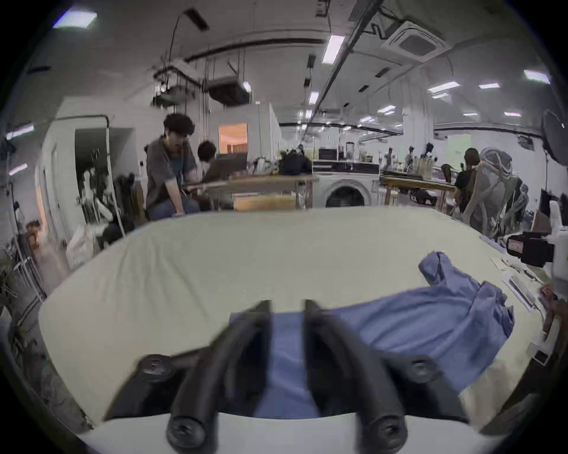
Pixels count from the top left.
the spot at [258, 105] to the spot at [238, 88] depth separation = 1.2m
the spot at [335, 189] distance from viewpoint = 1.3m
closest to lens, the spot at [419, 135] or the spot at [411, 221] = the spot at [411, 221]
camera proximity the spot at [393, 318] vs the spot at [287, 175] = the spot at [393, 318]
